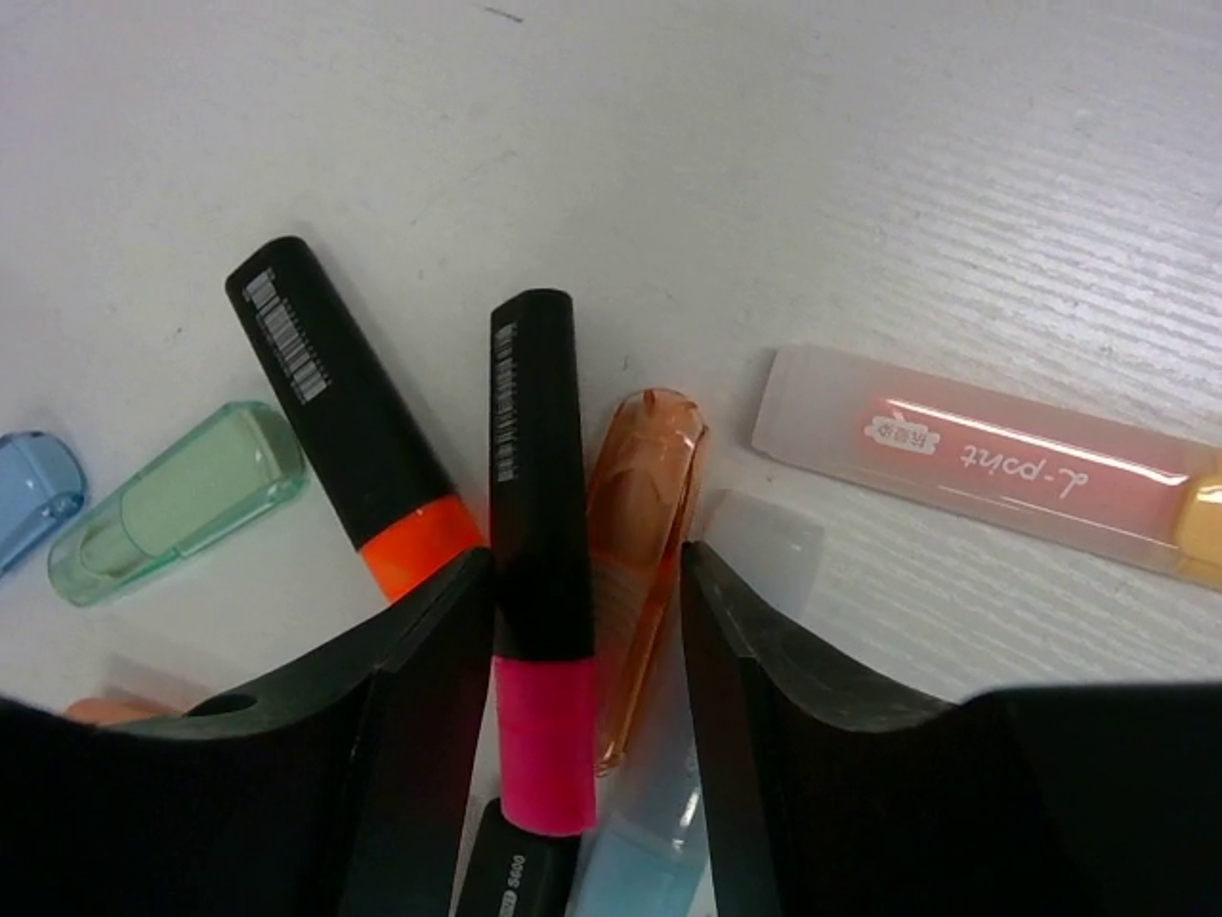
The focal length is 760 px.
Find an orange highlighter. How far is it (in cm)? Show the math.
Position in the image: (401, 511)
Edge pixels: (300, 441), (391, 386)
Apparent size = √((391 − 300)² + (441 − 386)²) = 106 px
Real size ≈ 2.5 cm
Depth = focal length × real size / apparent size = 760 × 2.5 / 106 = 17.9 cm
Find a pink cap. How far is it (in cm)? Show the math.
Position in the image: (545, 698)
Edge pixels: (501, 746), (592, 746)
Apparent size = 592 − 501 = 91 px
Real size ≈ 1.8 cm
Depth = focal length × real size / apparent size = 760 × 1.8 / 91 = 15.0 cm
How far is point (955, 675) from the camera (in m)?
0.152
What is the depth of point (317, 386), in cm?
17.2
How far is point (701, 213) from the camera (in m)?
0.157
